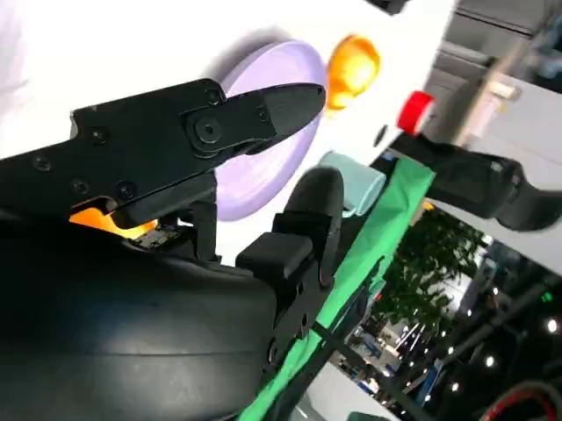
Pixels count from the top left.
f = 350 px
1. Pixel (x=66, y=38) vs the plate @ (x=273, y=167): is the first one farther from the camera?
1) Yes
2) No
2
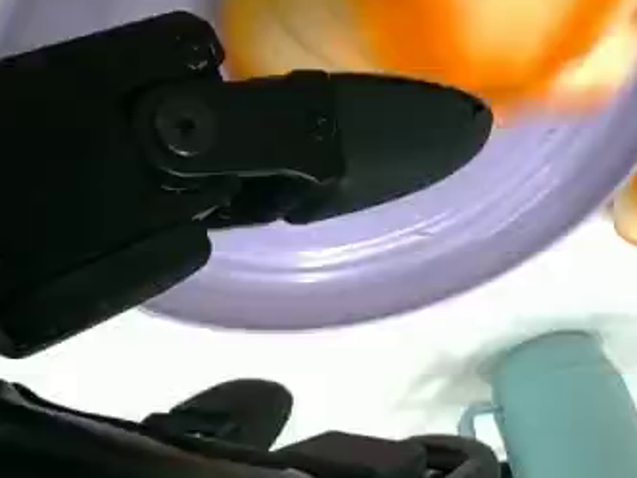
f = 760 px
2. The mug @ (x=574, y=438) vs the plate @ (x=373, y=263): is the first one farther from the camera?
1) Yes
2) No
1
